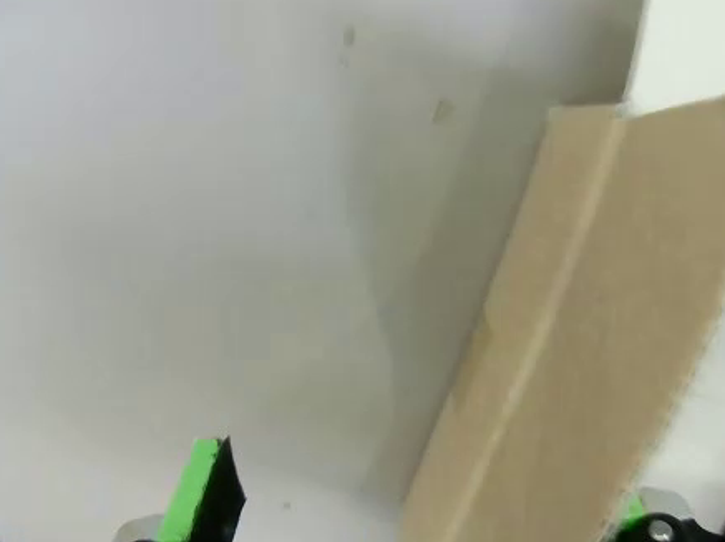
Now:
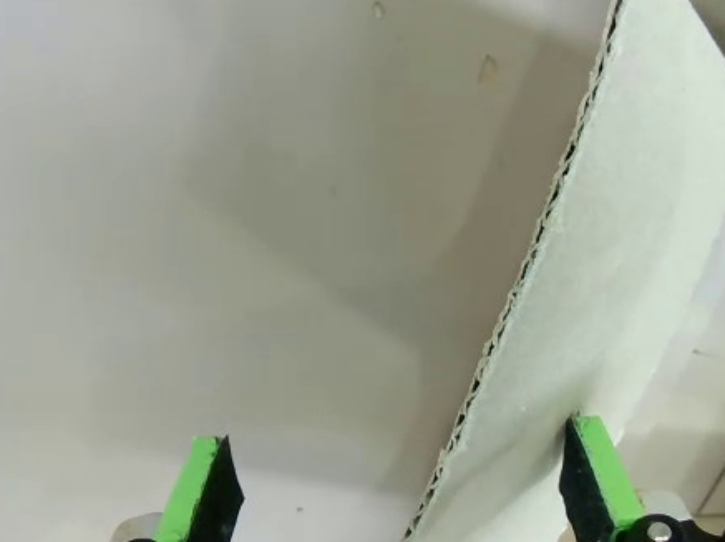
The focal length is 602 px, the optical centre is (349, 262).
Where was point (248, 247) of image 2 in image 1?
[247, 256]
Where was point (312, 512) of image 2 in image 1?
[301, 505]
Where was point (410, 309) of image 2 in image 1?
[385, 320]
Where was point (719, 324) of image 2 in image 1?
[709, 361]
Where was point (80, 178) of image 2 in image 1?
[120, 192]
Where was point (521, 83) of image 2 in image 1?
[482, 121]
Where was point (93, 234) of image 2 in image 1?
[128, 238]
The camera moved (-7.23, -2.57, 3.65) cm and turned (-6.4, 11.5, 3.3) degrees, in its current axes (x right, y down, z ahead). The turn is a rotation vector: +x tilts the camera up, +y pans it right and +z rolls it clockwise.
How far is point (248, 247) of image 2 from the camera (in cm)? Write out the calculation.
Same point in image 1: (247, 256)
Lens distortion: small
With the camera's turn undone = (247, 256) rotated by (6.4, -11.5, -3.3) degrees = (113, 196)
Disparity in x = 113 - 248 = -135 px
Pixels from centre = 113 - 349 = -236 px
Depth = (focal length * move right - pixels from centre * move ahead) / disparity = (602 * (-7.23) - (-236) * 3.65) / (-135) = (-4352.46 - (-861.4)) / (-135) = -3491.06 / (-135) = 25.9 cm
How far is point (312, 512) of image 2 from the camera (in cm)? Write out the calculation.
Same point in image 1: (301, 505)
Lens distortion: too large to triangulate
Depth ~ 31.8 cm
